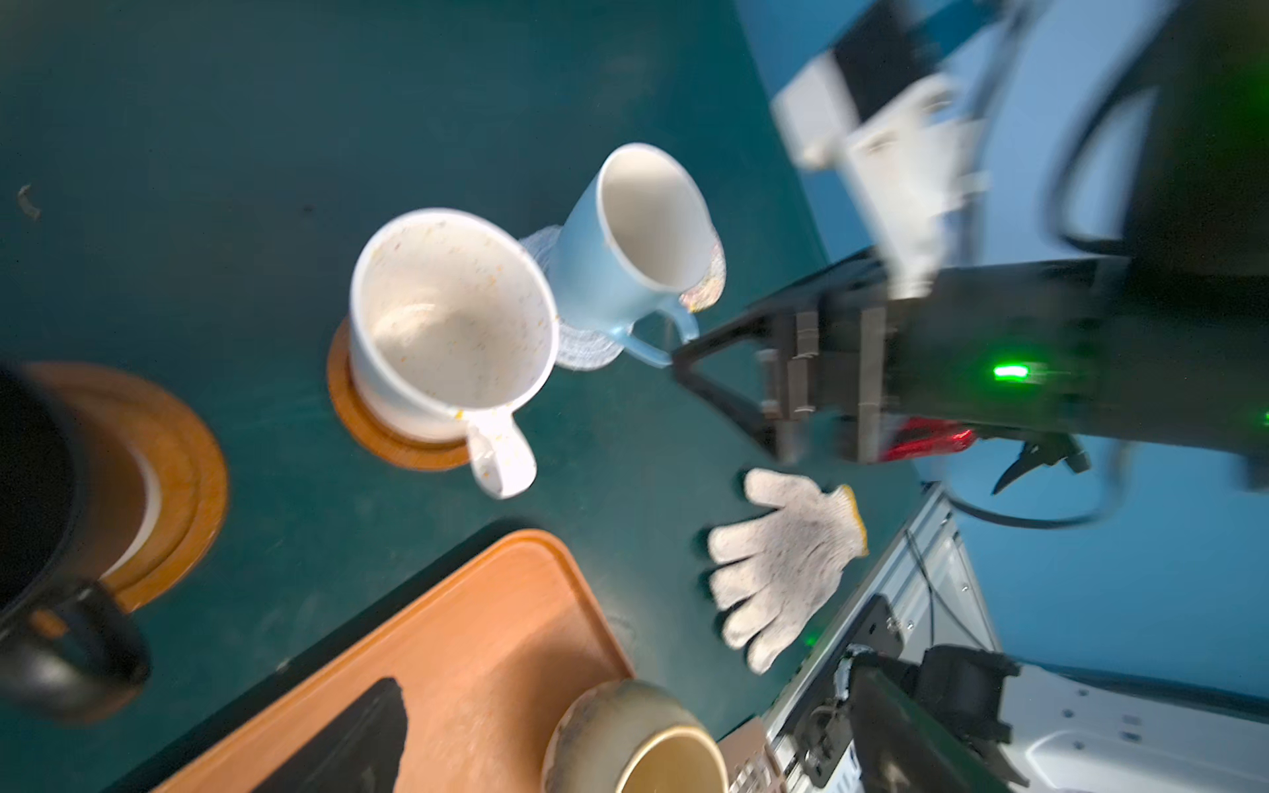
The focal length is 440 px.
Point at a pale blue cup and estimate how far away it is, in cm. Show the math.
Pixel: (605, 240)
Opposite edges: (570, 215), (700, 279)
Apparent size = sqrt((700 - 570)^2 + (279 - 215)^2) = 145 px
True size: about 8.5 cm
Depth = focal length * true size / apparent size = 440 * 8.5 / 145 = 25.8 cm
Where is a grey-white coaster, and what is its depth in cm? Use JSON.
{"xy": [588, 351], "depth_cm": 33.9}
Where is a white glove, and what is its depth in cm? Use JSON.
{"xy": [790, 552], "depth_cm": 43.3}
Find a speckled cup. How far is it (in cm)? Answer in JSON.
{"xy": [451, 304], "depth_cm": 27.3}
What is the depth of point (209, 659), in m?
0.213
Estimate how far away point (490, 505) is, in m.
0.293
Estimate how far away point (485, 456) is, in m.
0.226
